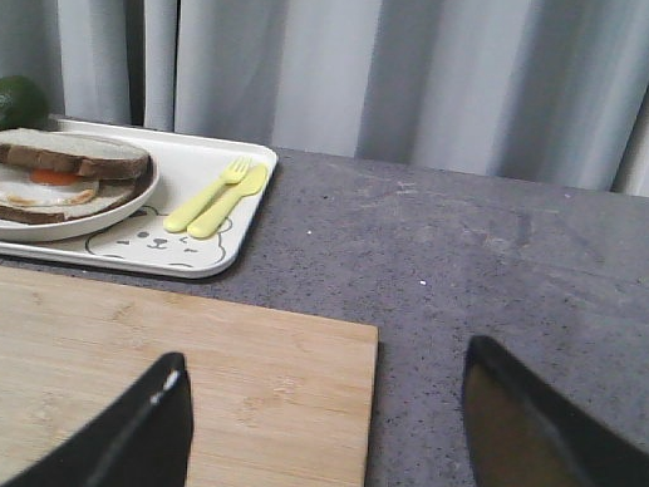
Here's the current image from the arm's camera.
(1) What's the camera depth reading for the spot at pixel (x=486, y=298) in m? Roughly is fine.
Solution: 0.51 meters
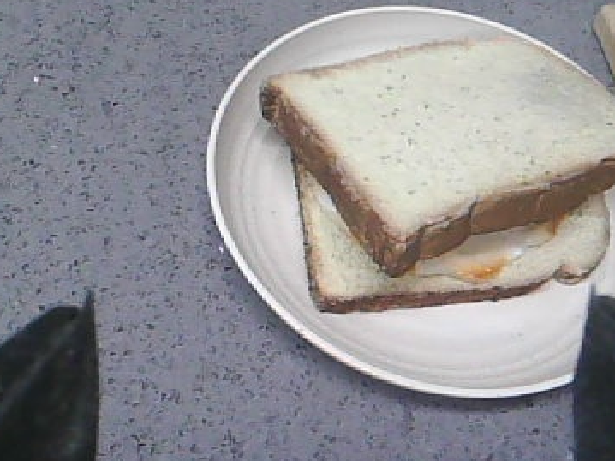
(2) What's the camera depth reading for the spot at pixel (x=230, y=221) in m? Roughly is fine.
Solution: 0.33 meters
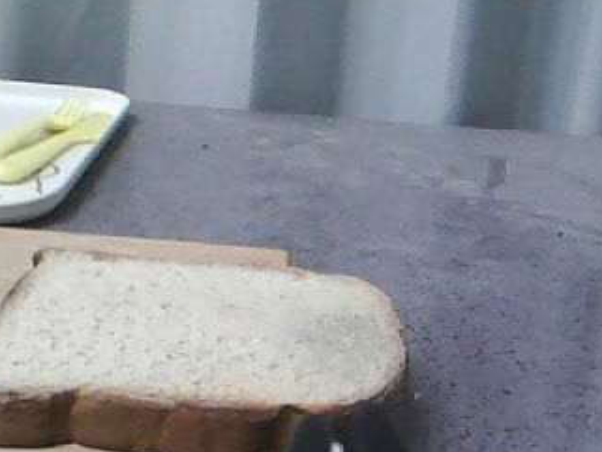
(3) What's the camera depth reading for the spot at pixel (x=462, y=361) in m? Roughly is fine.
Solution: 0.37 meters
